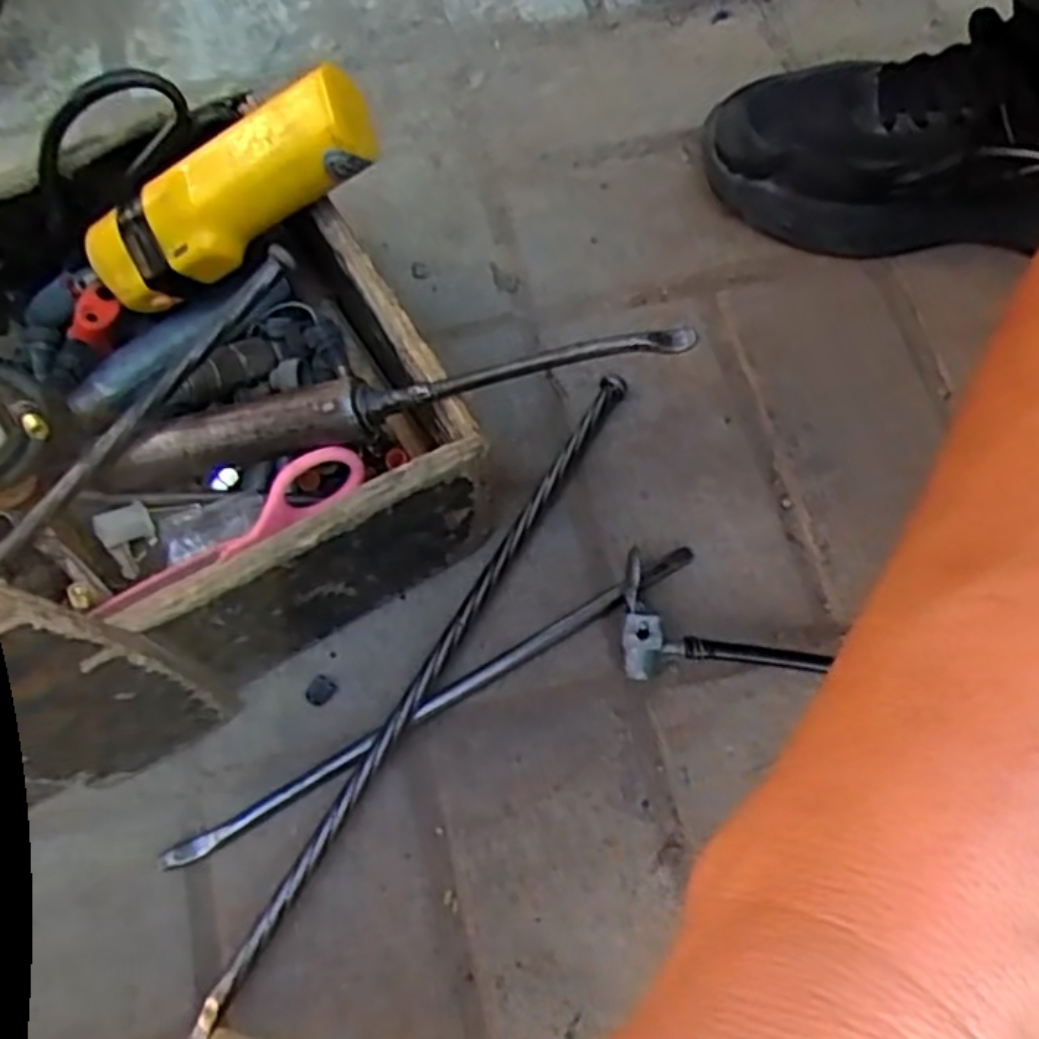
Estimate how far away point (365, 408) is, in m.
0.338
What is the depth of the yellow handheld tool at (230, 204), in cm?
37.3
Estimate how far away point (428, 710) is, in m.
0.387
